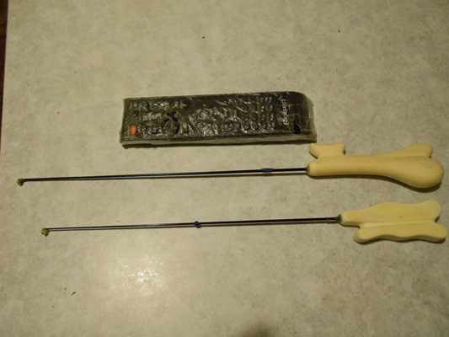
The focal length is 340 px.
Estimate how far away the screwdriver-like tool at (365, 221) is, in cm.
32.4
